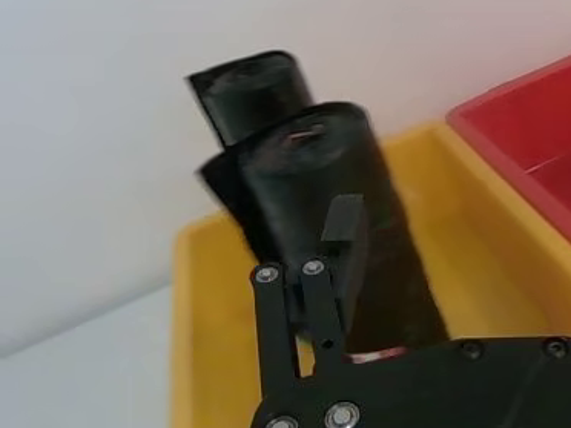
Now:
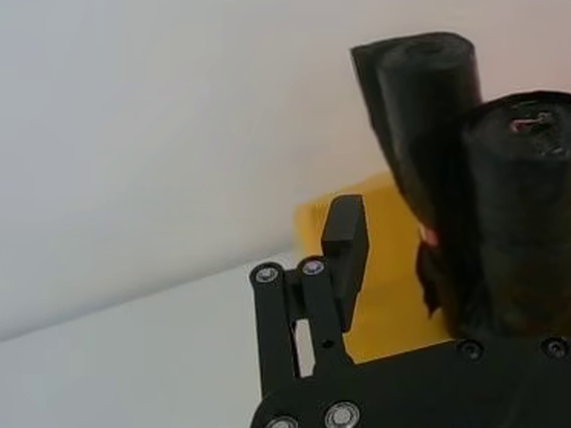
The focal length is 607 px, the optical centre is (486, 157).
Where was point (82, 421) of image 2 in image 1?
out of view
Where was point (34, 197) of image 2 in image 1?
out of view
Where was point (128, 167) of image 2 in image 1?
out of view
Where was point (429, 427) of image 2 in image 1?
on the gripper
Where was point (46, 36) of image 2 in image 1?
out of view
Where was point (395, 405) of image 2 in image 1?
on the gripper
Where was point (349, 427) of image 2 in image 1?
on the gripper
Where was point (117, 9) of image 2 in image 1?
out of view
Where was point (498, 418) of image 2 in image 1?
on the gripper
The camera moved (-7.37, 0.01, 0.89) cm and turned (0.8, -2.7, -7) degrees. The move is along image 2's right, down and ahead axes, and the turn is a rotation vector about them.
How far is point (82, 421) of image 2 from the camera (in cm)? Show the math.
Same point in image 1: out of view, so can't triangulate
Depth ≈ 34.6 cm
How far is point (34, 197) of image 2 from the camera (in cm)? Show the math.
Same point in image 1: out of view, so can't triangulate
Depth ≈ 40.1 cm
